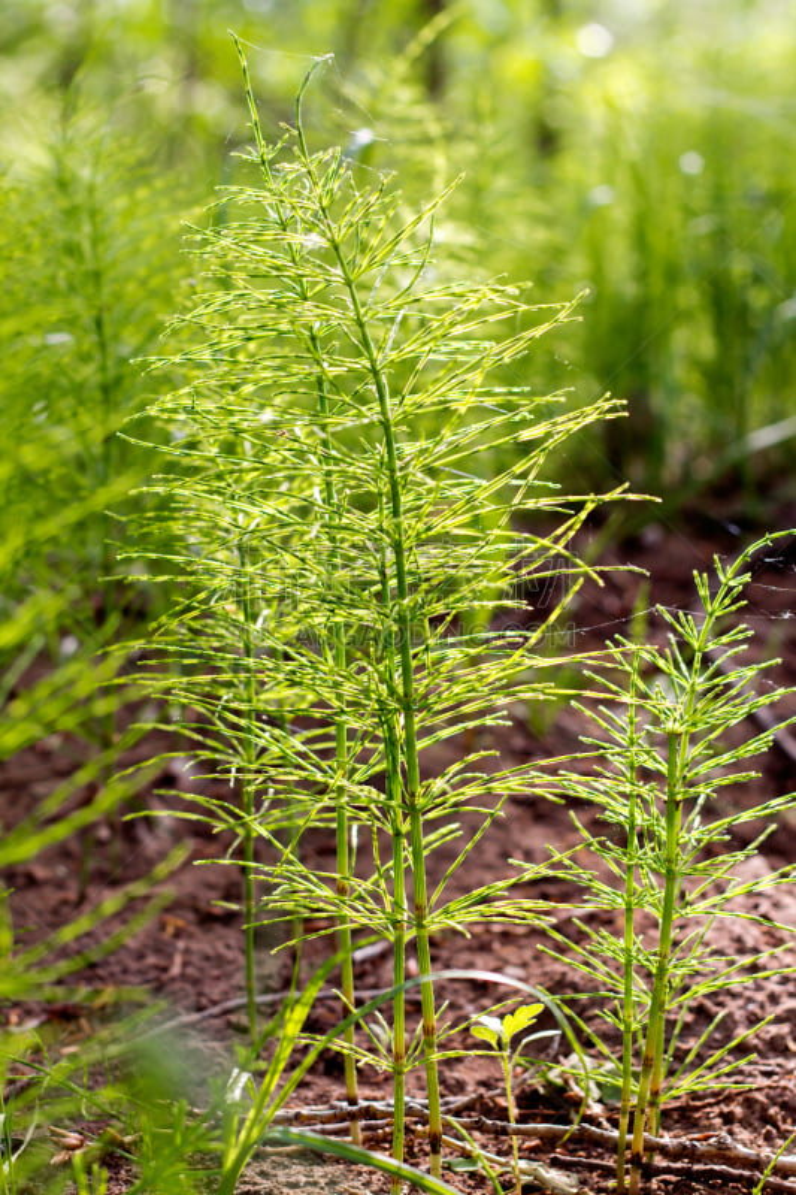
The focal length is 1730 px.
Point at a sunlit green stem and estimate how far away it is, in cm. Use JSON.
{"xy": [339, 637], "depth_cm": 64.2}
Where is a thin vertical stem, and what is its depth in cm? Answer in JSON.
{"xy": [408, 666], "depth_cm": 59.1}
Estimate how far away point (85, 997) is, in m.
0.841
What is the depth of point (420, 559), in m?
0.615
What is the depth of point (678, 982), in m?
0.628
